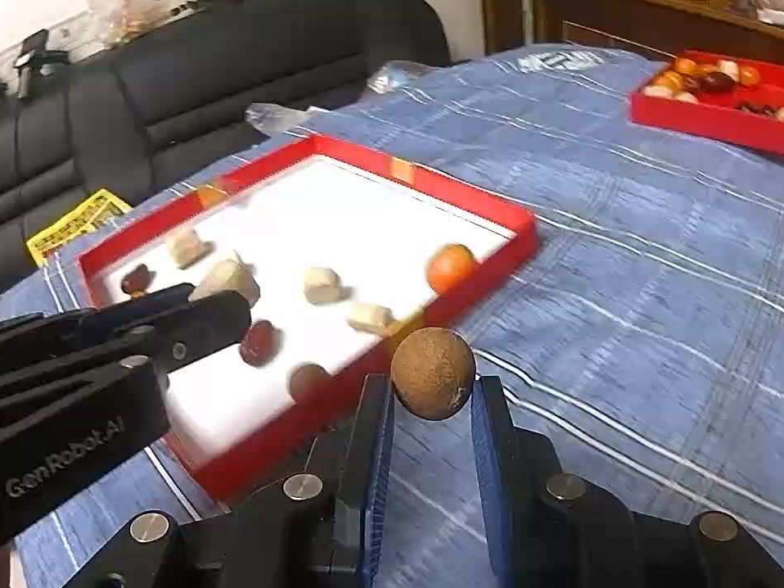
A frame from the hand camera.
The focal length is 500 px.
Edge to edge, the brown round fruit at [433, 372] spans 2 cm.
